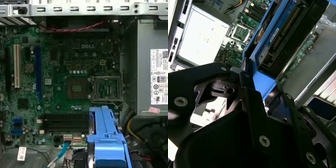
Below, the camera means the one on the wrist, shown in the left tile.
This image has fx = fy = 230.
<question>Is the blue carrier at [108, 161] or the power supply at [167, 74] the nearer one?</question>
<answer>The blue carrier</answer>
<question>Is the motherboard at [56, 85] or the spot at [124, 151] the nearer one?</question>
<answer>The spot at [124, 151]</answer>
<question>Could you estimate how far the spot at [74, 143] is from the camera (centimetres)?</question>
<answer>47 cm</answer>
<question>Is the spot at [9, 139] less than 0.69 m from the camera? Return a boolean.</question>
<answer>True</answer>
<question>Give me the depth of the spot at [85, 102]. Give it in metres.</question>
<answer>0.47 m</answer>
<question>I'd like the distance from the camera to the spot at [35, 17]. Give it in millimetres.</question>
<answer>317 mm</answer>
